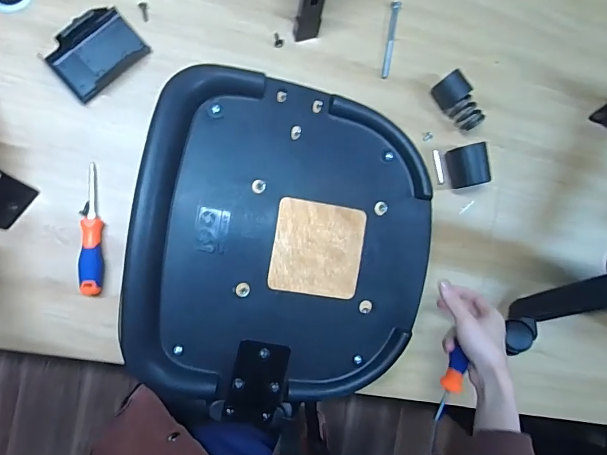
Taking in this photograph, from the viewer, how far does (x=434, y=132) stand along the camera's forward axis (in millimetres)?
696

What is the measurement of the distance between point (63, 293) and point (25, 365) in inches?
36.39

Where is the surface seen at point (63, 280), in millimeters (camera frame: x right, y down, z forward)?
(-345, 76, 552)

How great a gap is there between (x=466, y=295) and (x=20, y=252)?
0.637m

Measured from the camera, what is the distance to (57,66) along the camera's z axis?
557mm

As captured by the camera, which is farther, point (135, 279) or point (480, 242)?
point (480, 242)

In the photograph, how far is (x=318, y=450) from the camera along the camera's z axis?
541 millimetres

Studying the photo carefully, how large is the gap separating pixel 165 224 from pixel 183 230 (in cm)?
2.3

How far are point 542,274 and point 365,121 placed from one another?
39.8 cm

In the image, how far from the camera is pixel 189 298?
1.684 feet

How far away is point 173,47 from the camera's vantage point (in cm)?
60.9

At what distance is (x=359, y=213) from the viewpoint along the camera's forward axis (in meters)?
0.573

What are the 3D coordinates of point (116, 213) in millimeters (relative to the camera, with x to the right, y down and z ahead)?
(-273, -21, 572)

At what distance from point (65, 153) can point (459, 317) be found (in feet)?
1.920

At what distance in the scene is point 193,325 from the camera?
0.520m

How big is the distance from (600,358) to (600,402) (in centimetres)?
8.4

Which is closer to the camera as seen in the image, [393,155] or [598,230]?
[393,155]

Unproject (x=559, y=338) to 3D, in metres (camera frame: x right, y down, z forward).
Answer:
(0.462, 0.203, 0.762)

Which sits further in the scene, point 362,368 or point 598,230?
point 598,230

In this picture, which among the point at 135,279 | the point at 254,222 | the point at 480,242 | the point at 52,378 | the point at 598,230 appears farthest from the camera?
the point at 52,378

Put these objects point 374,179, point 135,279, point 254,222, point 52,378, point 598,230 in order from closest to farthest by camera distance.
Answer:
1. point 135,279
2. point 254,222
3. point 374,179
4. point 598,230
5. point 52,378

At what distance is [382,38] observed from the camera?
0.691 metres

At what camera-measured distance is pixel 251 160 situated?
1.801ft
